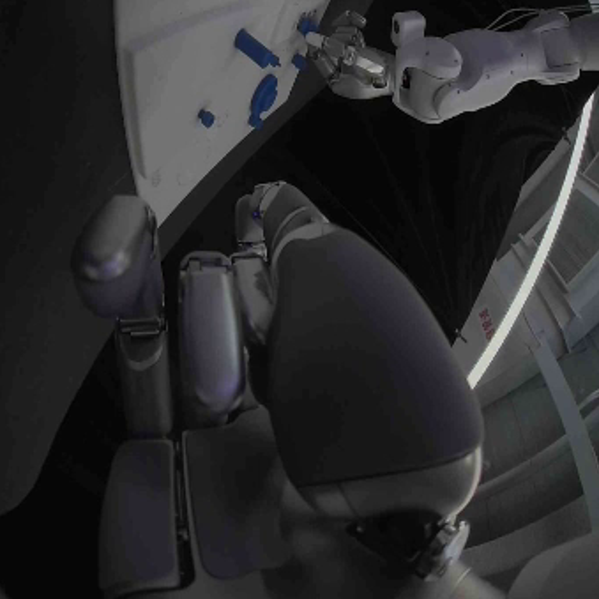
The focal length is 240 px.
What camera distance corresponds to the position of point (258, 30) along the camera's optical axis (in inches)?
7.66

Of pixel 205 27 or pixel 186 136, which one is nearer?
pixel 205 27

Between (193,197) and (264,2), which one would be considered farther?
(193,197)

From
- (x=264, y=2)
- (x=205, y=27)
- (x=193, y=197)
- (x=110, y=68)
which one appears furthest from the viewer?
(x=193, y=197)

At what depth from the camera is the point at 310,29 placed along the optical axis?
261mm

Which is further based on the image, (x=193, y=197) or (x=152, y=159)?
(x=193, y=197)

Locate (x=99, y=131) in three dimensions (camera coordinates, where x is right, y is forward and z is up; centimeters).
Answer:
(-14.8, 12.0, 9.3)

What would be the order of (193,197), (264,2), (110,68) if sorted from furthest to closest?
1. (193,197)
2. (264,2)
3. (110,68)

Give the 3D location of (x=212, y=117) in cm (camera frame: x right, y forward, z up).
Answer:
(-8.7, 19.9, 14.2)

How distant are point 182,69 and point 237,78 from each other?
0.095m

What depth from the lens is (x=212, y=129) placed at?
264 millimetres

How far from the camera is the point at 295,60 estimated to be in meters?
0.325

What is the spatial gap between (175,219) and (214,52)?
0.228m

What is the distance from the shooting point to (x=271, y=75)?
0.297 metres

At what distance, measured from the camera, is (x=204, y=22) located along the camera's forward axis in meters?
0.118

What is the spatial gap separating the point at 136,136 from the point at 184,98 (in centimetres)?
5.0

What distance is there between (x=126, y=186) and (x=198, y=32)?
132 mm

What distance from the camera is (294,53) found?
317mm

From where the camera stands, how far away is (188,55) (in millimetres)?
130

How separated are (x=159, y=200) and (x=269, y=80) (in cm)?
21.6

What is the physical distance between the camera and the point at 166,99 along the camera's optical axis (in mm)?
143

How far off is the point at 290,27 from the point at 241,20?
0.132m

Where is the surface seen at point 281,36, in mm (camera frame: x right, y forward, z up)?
(-24, 231, 269)
